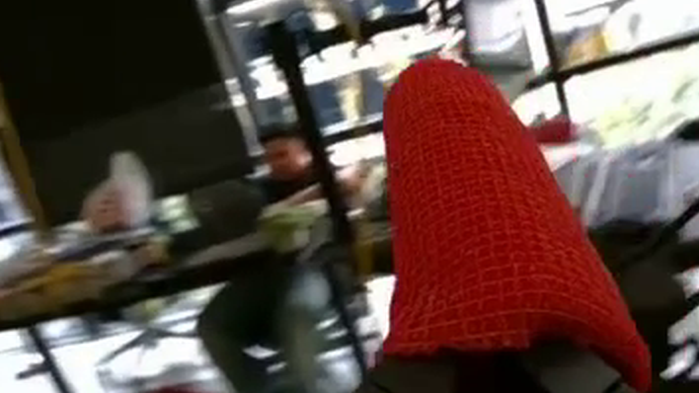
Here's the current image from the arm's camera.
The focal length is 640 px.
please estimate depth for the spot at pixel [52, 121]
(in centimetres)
364.0 cm
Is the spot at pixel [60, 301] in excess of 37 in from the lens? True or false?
True
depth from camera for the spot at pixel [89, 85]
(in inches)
139.9 in
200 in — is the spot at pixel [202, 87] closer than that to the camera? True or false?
True
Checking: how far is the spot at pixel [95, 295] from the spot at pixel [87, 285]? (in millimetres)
52 mm
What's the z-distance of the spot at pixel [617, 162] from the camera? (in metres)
1.225 m
